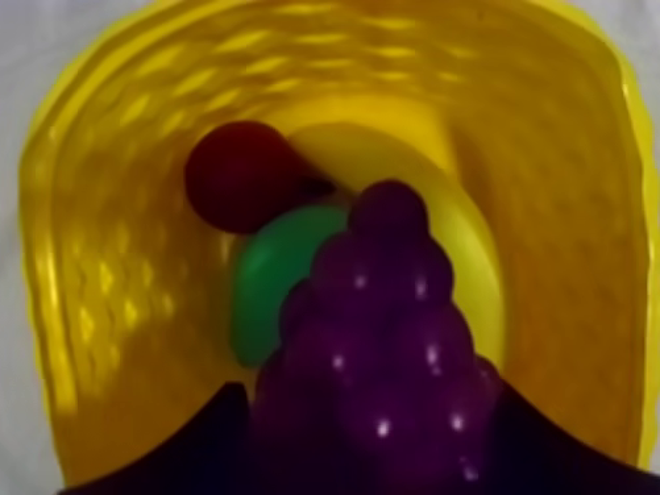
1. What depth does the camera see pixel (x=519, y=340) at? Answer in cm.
21 cm
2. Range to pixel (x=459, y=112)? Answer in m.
0.21 m
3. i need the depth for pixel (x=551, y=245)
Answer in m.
0.18 m
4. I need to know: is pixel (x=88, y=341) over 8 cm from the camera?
yes
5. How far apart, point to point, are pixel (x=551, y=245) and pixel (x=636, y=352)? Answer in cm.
6 cm
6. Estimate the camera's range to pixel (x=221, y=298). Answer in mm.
242 mm
